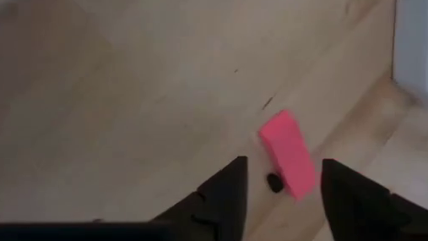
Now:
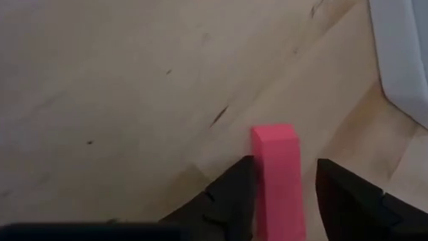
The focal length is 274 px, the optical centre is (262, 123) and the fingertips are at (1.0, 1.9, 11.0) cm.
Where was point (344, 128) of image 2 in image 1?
[355, 108]
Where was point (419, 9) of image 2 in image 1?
out of view
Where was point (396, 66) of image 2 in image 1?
[407, 57]
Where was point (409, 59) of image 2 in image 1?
[419, 55]
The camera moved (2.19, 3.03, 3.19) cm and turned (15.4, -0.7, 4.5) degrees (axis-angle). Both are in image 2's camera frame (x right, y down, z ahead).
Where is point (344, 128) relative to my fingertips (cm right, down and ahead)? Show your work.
Match in image 1: (355, 108)
Lens distortion: small
Without the rotation = (355, 108) rotated by (-15.4, 0.7, -4.5) degrees = (362, 175)
Parallax in y = 175 - 128 = 47 px
Pixels from centre = 175 - 123 = 52 px
Depth = (focal length * move down - pixels from centre * move ahead) / parallax = (274 * 3.03 - 52 * 3.19) / 47 = (830.22 - 165.88) / 47 = 664.34 / 47 = 14.1 cm
Right of the camera = (x - centre x) * depth / focal length = (344 - 262) * 14.1 / 274 = 4.2 cm
Down from the camera = (y - centre y) * depth / focal length = (128 - 123) * 14.1 / 274 = 0.3 cm
Offset = (right, down, depth) - fingertips = (4.2, 0.3, 14.1) - (1.0, 1.9, 11.0) = (3.2, -1.6, 3.1) cm
Between the fingers? no
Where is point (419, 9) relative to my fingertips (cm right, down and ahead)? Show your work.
Match in image 1: out of view, so can't triangulate
Estimated depth: about 13.8 cm
Right of the camera = (x - centre x) * depth / focal length = (419 - 262) * 13.8 / 274 = 7.9 cm
Down from the camera = (y - centre y) * depth / focal length = (9 - 123) * 13.8 / 274 = -5.7 cm
Offset = (right, down, depth) - fingertips = (7.9, -5.7, 13.8) - (1.0, 1.9, 11.0) = (6.9, -7.6, 2.8) cm
Between the fingers? no
